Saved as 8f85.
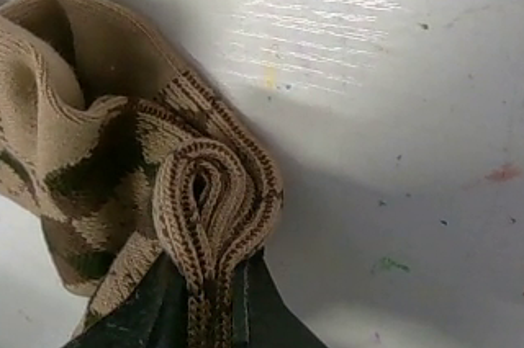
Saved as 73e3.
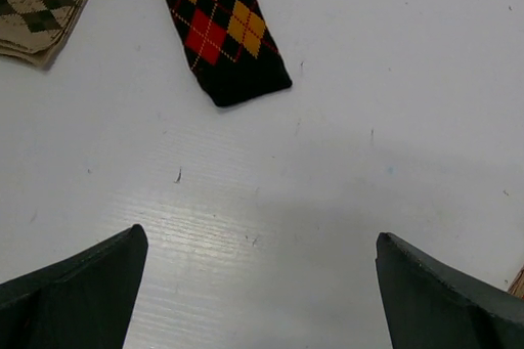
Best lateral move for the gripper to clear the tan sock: right.
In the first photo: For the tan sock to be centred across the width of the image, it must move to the right.
